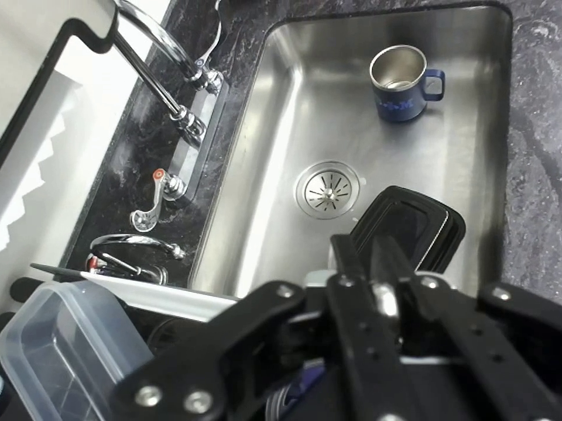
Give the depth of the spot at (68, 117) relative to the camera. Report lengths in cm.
Roughly 39 centimeters
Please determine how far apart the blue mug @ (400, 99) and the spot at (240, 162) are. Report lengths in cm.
Roughly 29 centimeters
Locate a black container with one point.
(412, 223)
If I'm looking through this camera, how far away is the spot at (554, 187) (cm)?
Roughly 51 centimeters
